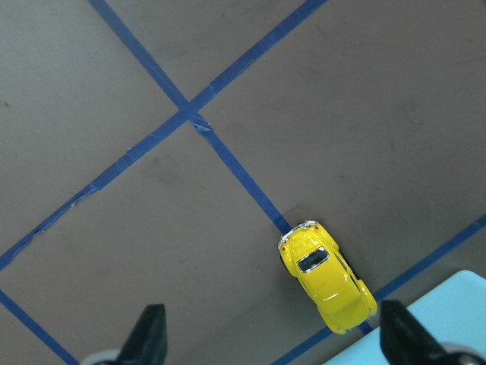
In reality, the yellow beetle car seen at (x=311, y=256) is 4.1 cm wide.
